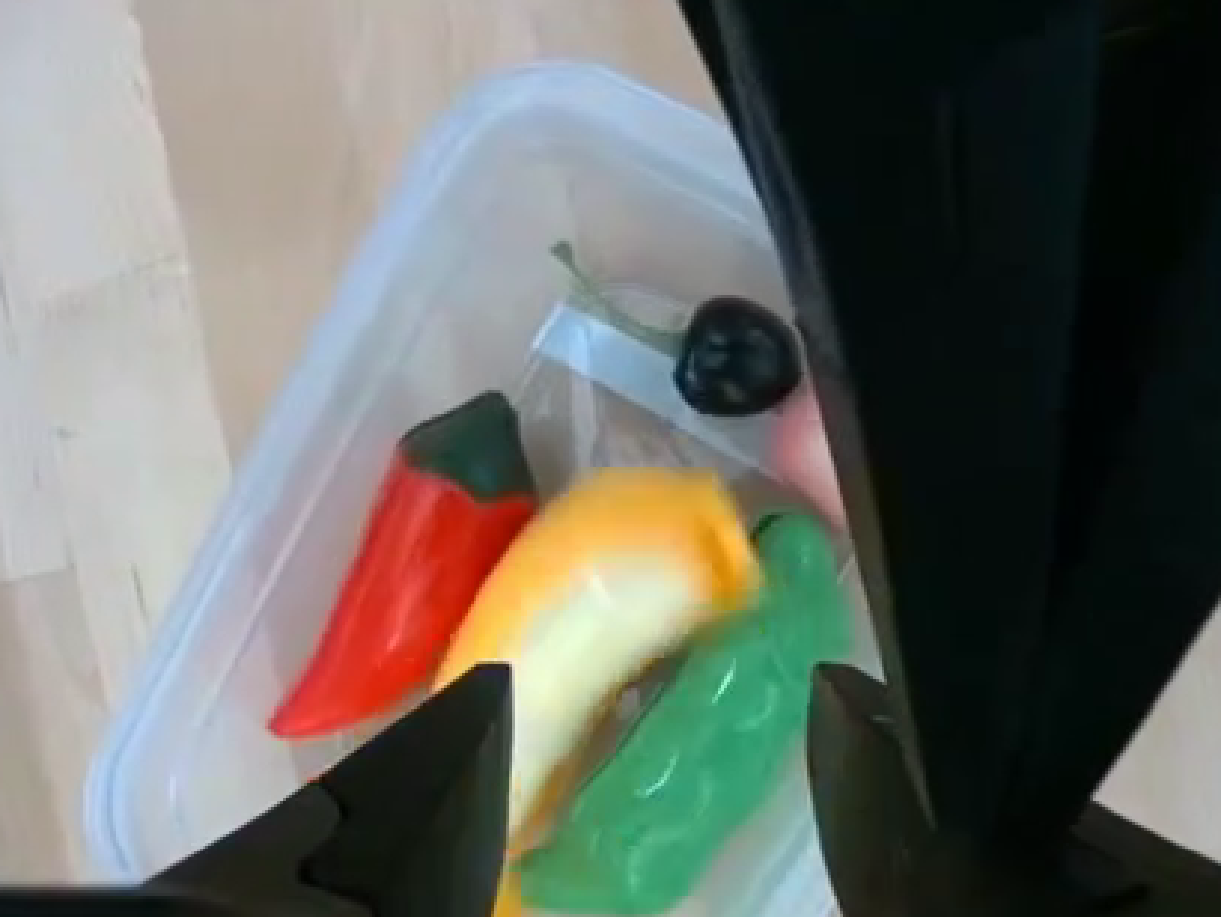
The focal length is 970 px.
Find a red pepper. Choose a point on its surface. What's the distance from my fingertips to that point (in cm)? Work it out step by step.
Where the fingertips would meet: pixel (667, 705), depth ≈ 11.0 cm
Red pepper: pixel (397, 590), depth ≈ 18.8 cm
Ahead = object depth - fingertip depth = 18.8 - 11.0 = 7.8 cm
Right of the fingertips ≈ -4.5 cm
Down from the fingertips ≈ -0.9 cm
Total distance = √(ahead² + right² + down²) = √(7.8² + (-4.5)² + (-0.9)²) = 9.0 cm
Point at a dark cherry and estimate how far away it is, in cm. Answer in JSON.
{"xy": [740, 358], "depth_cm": 18.1}
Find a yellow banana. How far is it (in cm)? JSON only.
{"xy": [600, 599], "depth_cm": 16.6}
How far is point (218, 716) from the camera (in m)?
0.228
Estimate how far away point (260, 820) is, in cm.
6.8
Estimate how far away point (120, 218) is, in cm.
23.3
